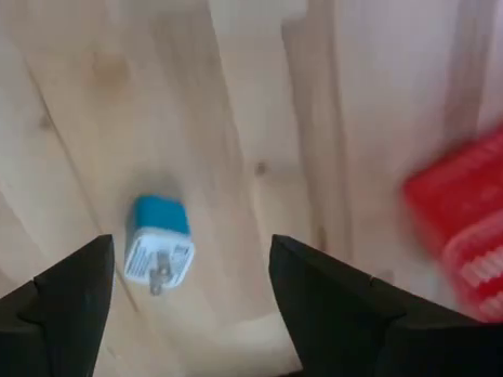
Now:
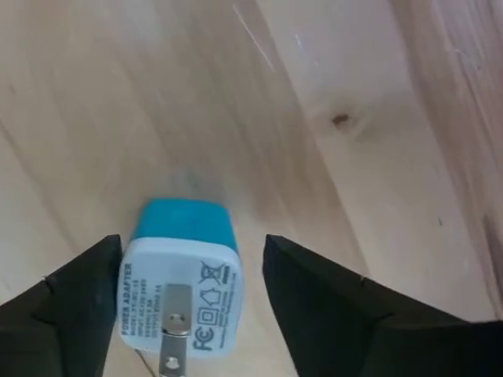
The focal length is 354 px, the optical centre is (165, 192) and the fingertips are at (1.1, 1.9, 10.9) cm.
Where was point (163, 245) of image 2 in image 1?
[156, 231]
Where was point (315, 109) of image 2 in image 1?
[249, 160]
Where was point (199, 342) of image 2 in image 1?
[167, 280]
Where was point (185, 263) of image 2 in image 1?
[167, 243]
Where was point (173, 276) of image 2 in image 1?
[160, 249]
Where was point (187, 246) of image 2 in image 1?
[168, 233]
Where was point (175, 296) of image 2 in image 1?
[160, 258]
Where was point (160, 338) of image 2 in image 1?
[149, 278]
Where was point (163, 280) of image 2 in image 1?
[155, 250]
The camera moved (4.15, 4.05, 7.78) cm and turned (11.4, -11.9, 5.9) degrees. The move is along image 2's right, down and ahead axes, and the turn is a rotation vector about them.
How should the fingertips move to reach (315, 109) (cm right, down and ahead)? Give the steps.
In image 1: (249, 160)
Lens distortion: small
With the camera's turn undone = (249, 160) rotated by (-11.4, 11.9, -5.9) degrees = (332, 218)
Disparity in y = 218 - 109 = 109 px
Pixels from centre = 218 - 192 = 26 px
Depth = (focal length · move down - pixels from centre · move ahead) / disparity = (354 · 4.05 - 26 · 7.78) / 109 = (1433.7 - 202.28) / 109 = 1231.42 / 109 = 11.3 cm
Right of the camera = (x - centre x) · depth / focal length = (315 - 165) · 11.3 / 354 = 4.8 cm
Down from the camera = (y - centre y) · depth / focal length = (109 - 192) · 11.3 / 354 = -2.6 cm
Offset = (right, down, depth) - fingertips = (4.8, -2.6, 11.3) - (1.1, 1.9, 10.9) = (3.7, -4.5, 0.4) cm
Is that point where the fingertips would close? no
